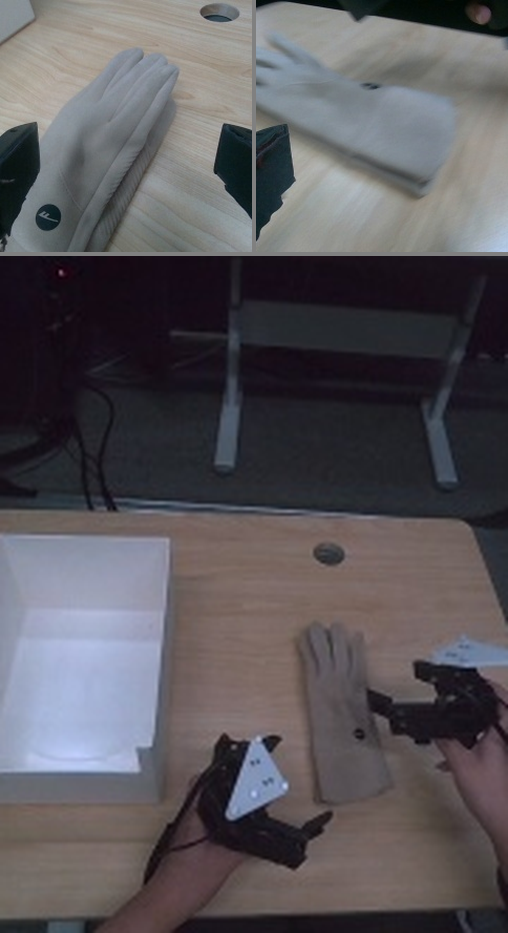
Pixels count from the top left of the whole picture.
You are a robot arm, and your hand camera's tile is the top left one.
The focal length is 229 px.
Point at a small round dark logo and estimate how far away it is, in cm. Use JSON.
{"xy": [47, 216], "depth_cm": 14.0}
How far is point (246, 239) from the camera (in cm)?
15.0
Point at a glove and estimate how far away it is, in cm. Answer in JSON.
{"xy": [108, 142], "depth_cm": 17.5}
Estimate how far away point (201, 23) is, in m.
0.300
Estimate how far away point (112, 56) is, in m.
0.279
